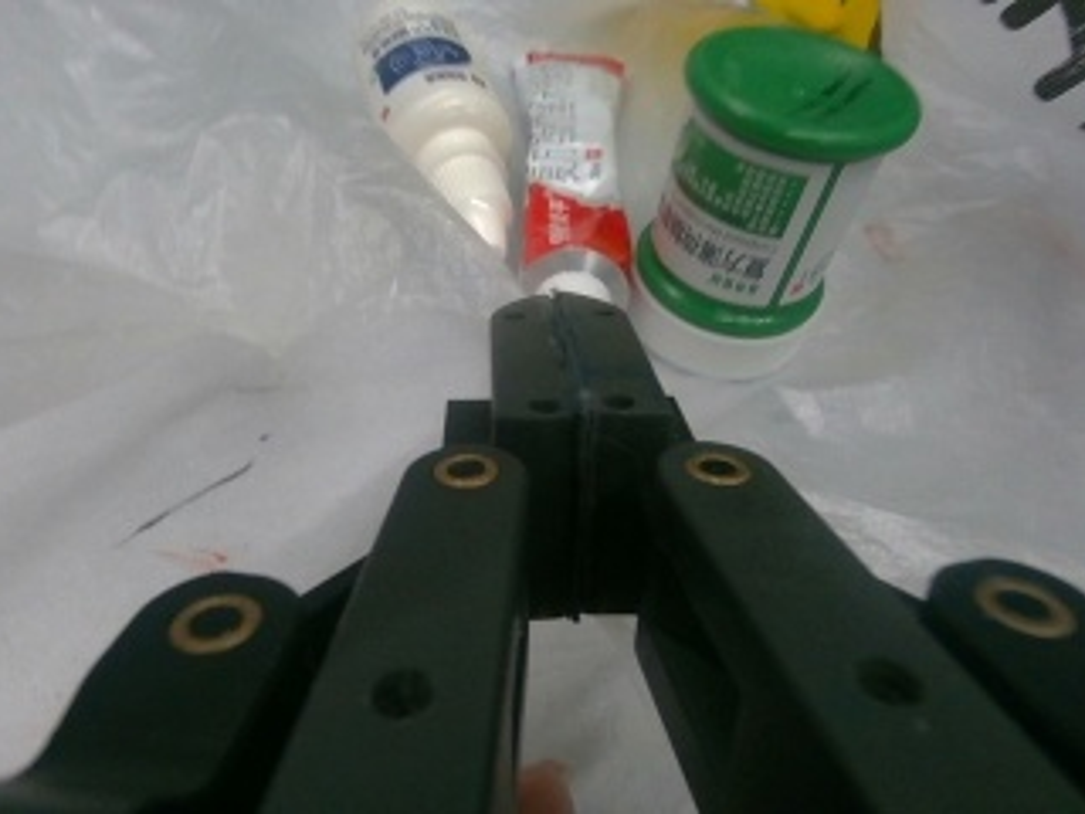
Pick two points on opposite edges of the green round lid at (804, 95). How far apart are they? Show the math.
Physical size ≈ 4.0 cm
Opposite edges: (685, 65), (916, 123)
Apparent size = √((916 - 685)² + (123 - 65)²) = 238 px
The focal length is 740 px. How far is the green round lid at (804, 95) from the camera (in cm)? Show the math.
Depth = focal length × physical size / apparent size = 740 × 4.0 / 238 = 12.4 cm
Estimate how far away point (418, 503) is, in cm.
7.1
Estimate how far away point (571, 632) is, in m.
0.111
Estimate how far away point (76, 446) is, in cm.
13.1
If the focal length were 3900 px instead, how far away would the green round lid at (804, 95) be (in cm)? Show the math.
Depth = focal length × physical size / apparent size = 3900 × 4.0 / 238 = 65.5 cm
